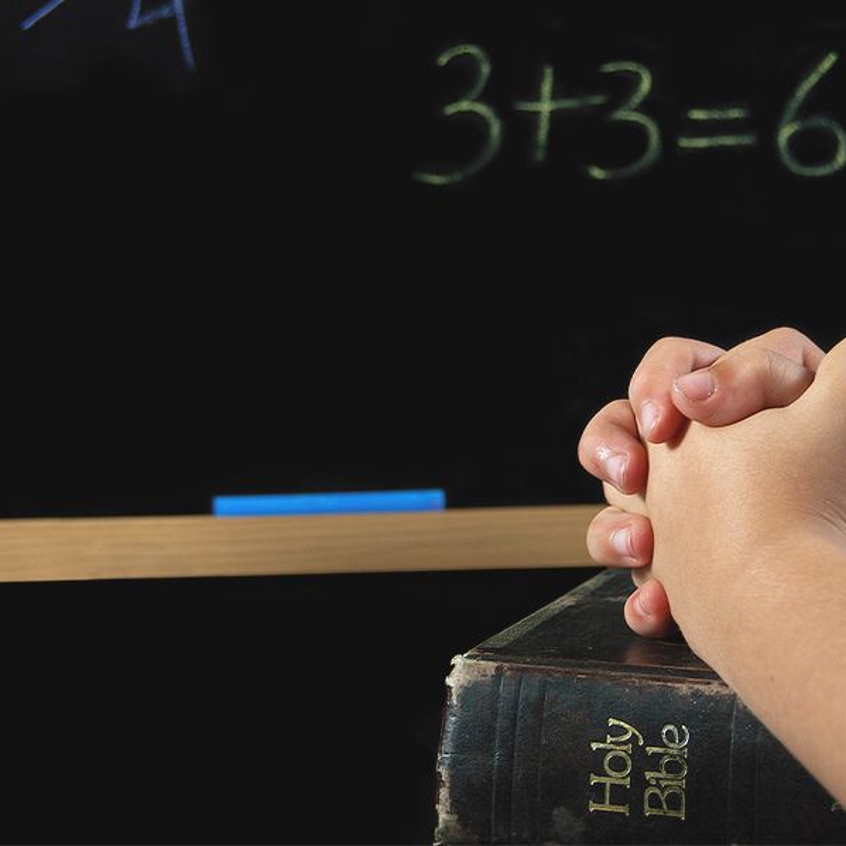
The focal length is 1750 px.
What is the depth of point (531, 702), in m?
0.399
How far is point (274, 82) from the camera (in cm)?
59.8
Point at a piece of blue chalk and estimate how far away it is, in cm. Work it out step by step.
Location: (328, 503)
Edge pixels: (212, 506), (444, 500)
Span in pixels = √((444 - 212)² + (506 - 500)²) = 232 px
Actual span ≈ 8.0 cm
Distance from the camera = focal length · actual span / span in pixels = 1750 · 8.0 / 232 = 60.3 cm
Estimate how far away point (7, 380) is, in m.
0.593
